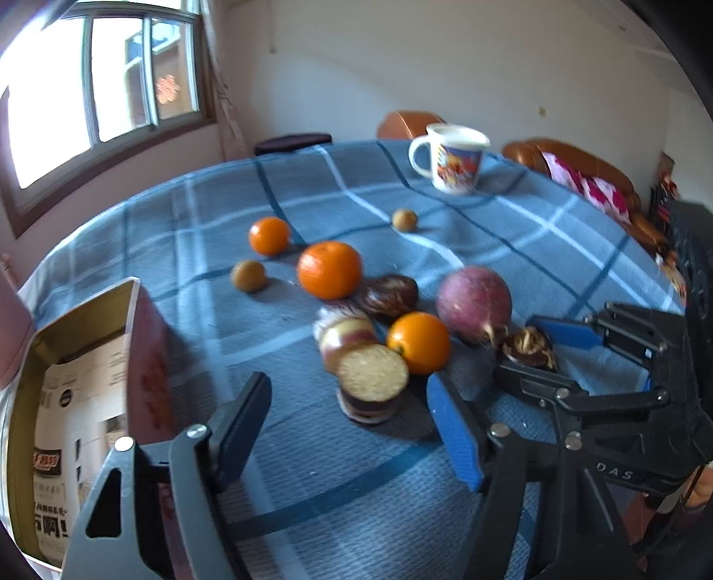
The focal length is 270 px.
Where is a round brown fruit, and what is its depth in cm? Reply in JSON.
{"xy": [248, 276], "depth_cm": 20.4}
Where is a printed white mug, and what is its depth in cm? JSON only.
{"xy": [456, 146], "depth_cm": 31.3}
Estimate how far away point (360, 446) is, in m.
0.124
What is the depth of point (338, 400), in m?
0.144
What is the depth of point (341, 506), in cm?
10.1
